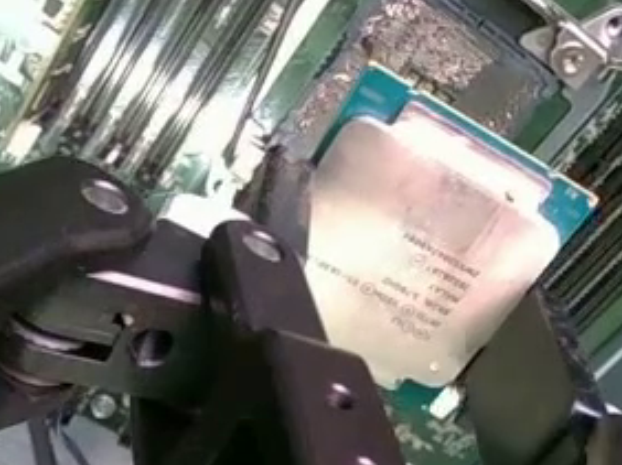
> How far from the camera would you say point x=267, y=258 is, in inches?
5 in
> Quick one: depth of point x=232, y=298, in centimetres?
10 cm
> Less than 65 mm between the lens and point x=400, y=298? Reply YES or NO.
NO
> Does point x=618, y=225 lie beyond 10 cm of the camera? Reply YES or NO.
YES
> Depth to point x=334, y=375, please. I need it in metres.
0.09 m
